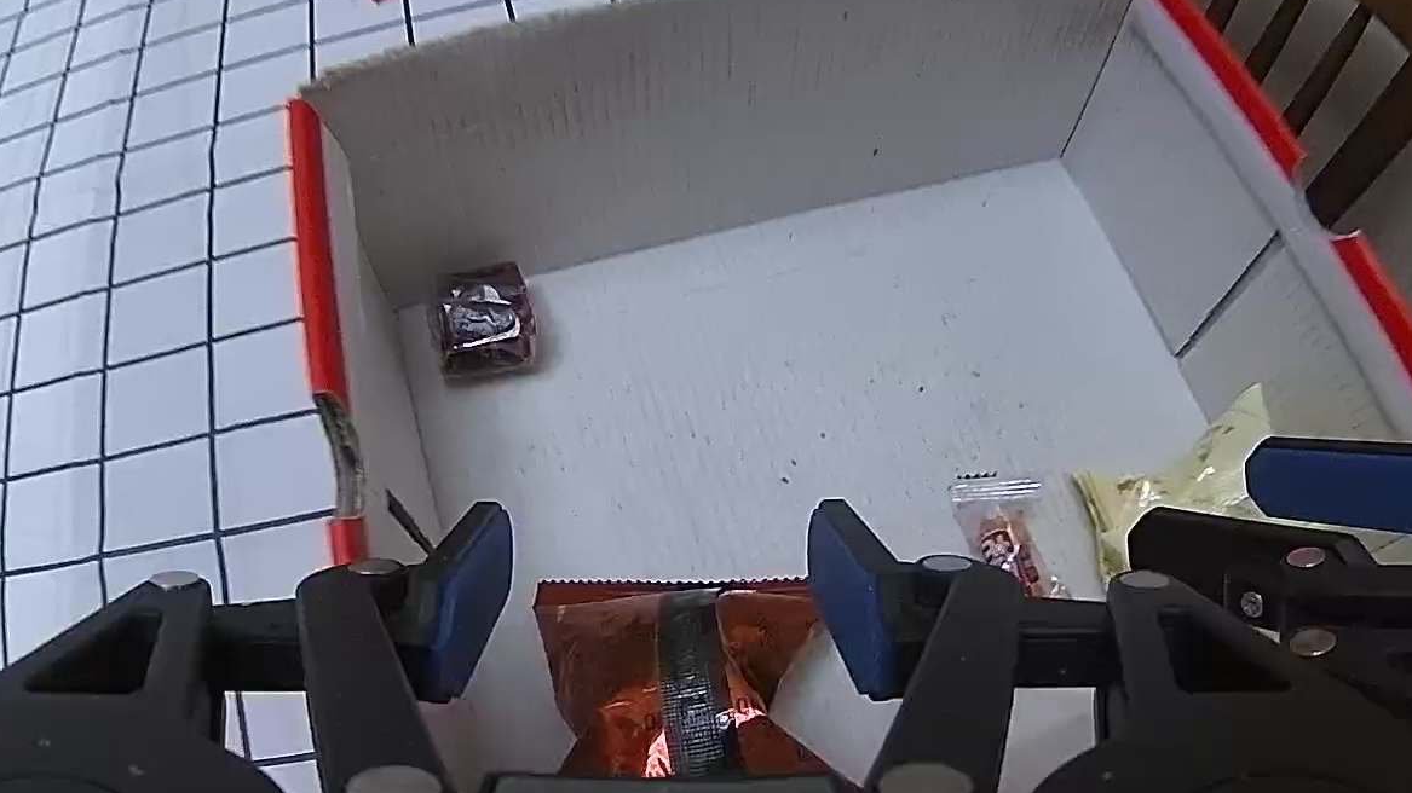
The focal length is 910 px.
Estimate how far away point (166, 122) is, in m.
0.363
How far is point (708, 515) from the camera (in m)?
0.271
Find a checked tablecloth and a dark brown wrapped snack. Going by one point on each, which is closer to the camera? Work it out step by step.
Checked tablecloth: at (64, 104), depth ≈ 37.1 cm
Dark brown wrapped snack: at (483, 320), depth ≈ 28.0 cm
Depths: 28.0 < 37.1
Answer: dark brown wrapped snack
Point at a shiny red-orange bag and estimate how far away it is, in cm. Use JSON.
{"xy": [676, 690], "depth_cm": 18.6}
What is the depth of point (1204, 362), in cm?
28.1
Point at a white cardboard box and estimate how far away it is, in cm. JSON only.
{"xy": [732, 81], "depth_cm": 26.7}
